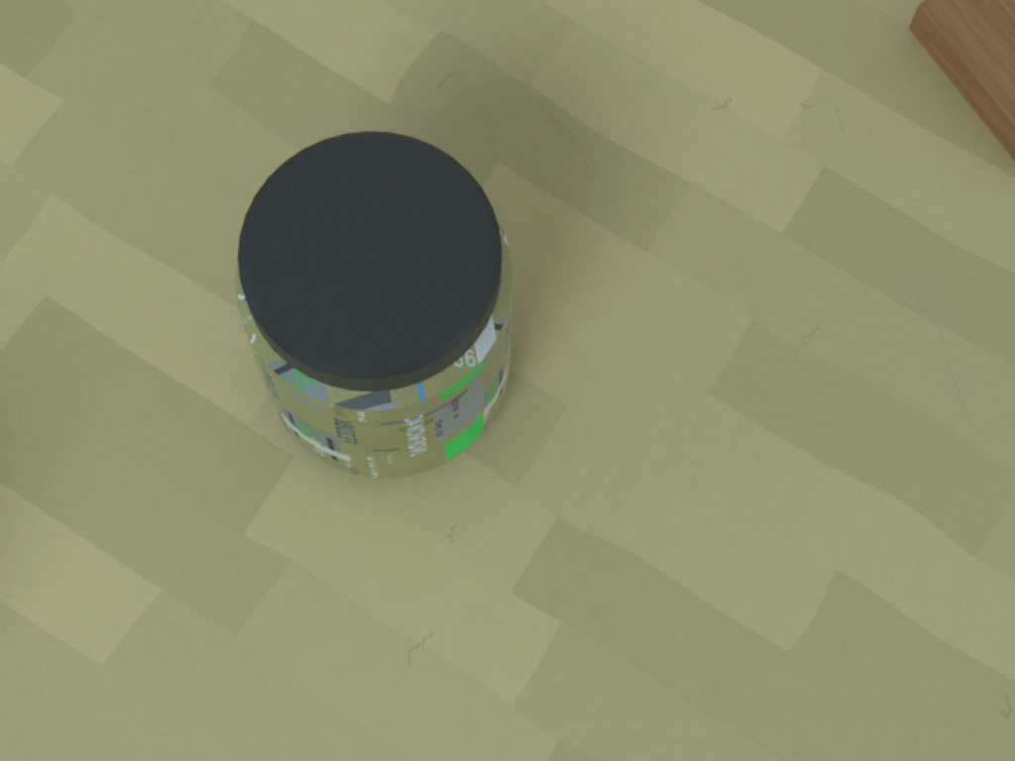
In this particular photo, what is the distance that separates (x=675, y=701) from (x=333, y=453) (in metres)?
0.120

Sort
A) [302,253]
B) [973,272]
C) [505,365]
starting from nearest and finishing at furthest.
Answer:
[302,253] → [505,365] → [973,272]

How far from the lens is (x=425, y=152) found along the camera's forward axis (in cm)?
51.7

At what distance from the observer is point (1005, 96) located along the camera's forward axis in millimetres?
612

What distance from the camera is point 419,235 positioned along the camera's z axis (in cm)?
51.1

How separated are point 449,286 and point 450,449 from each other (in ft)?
0.270

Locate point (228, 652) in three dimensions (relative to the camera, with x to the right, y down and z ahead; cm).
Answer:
(-8.0, 7.8, 57.9)

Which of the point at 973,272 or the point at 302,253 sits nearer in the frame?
the point at 302,253

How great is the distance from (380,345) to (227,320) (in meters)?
0.118

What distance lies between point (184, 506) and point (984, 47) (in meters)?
0.277

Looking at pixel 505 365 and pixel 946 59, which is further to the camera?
pixel 946 59

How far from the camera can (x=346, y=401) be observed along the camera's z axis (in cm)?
51.7

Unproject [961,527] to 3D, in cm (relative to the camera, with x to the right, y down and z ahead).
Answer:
(13.2, 4.3, 59.1)

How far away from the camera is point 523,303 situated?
0.610m

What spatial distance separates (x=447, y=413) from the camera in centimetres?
54.1

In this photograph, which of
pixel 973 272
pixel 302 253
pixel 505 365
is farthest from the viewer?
pixel 973 272

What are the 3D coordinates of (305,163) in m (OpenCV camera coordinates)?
(-0.051, -0.055, 0.516)

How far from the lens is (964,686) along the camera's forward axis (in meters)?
0.578

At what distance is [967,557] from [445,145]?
200 mm

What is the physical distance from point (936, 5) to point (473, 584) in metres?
0.226

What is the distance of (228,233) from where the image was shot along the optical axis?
0.615 metres

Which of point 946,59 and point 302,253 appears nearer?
point 302,253

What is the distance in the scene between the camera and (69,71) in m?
0.630
